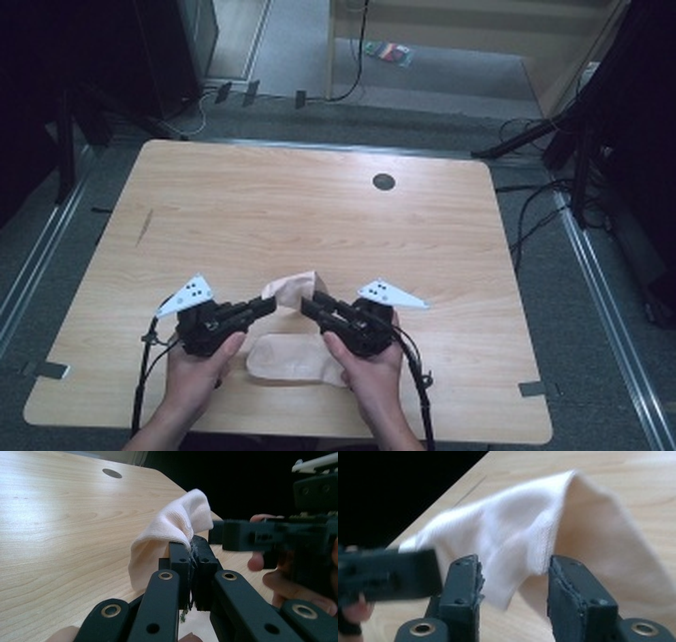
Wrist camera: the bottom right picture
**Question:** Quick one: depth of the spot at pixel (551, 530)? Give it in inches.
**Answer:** 3.8 inches.

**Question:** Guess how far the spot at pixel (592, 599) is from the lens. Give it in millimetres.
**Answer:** 72 millimetres.

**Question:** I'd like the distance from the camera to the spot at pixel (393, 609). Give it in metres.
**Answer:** 0.336 metres.

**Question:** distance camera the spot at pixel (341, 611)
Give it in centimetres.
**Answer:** 17.0 centimetres.

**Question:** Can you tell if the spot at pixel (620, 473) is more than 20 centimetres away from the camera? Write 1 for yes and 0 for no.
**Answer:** 1

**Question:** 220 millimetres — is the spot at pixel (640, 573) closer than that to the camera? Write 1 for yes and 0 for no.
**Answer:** 1

